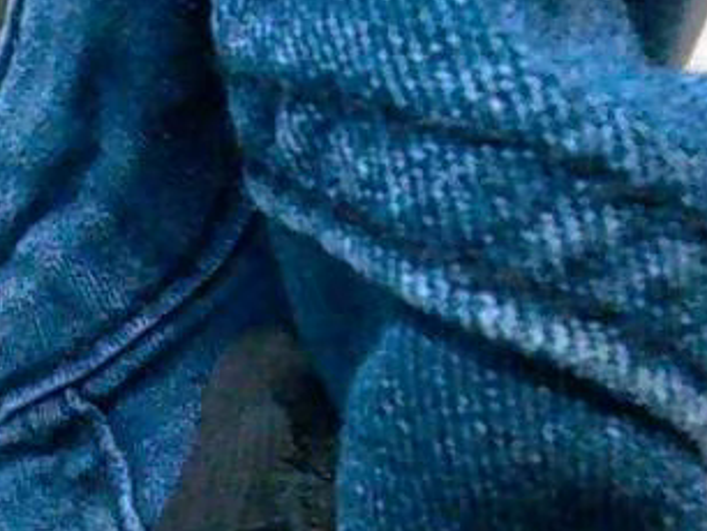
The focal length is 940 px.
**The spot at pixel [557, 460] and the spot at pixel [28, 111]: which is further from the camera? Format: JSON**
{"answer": "spot at pixel [28, 111]"}

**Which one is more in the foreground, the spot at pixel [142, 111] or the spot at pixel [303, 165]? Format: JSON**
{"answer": "spot at pixel [303, 165]"}

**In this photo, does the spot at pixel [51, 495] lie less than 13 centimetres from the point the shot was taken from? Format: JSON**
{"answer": true}

